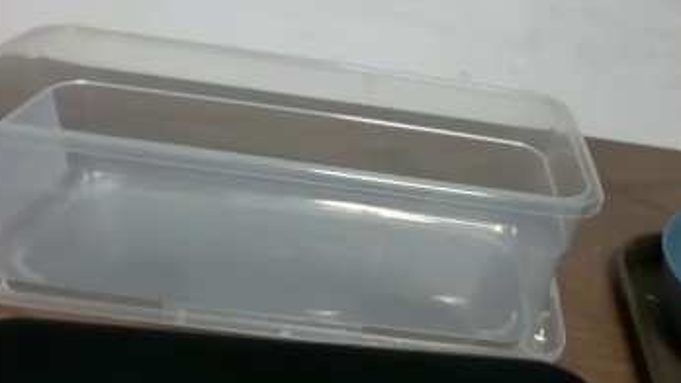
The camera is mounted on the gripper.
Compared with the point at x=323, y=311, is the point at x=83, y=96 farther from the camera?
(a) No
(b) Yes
b
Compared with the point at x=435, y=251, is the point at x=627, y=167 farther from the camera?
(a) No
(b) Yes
b
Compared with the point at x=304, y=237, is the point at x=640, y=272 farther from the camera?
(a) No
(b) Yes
b
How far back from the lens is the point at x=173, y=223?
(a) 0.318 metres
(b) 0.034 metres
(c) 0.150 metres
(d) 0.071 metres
a
